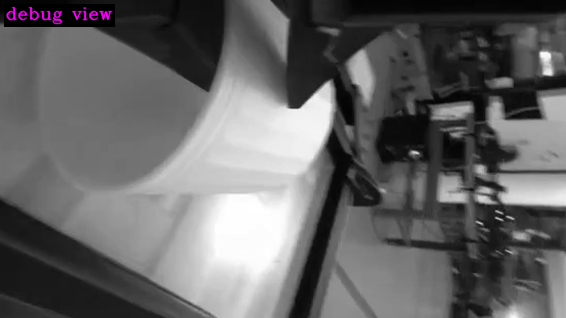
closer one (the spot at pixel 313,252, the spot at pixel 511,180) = the spot at pixel 313,252
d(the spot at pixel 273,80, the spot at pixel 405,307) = 4221 mm
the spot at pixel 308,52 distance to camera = 68 mm
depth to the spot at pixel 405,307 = 3704 mm
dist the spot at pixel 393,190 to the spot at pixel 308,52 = 3280 mm
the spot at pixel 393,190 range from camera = 3156 mm
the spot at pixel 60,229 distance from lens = 126 mm
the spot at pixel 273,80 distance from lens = 93 mm
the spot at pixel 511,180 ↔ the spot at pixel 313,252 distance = 4301 mm
